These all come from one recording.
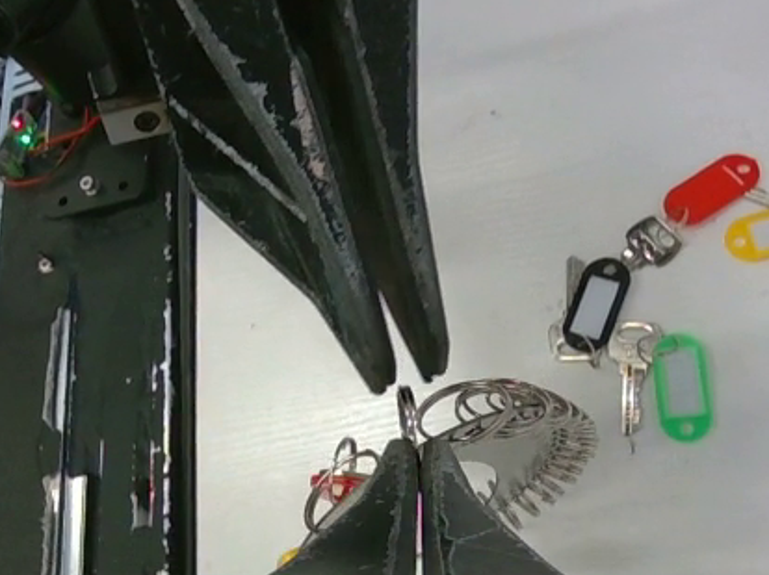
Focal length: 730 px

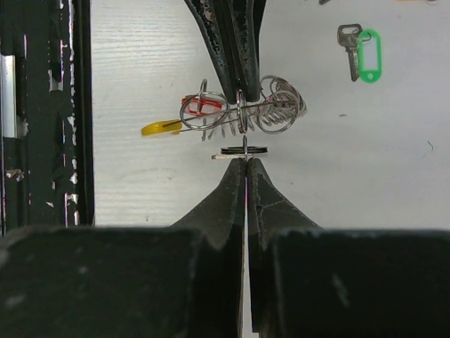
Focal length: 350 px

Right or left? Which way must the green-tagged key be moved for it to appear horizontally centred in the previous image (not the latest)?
left
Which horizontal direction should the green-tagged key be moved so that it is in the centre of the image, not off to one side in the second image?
left
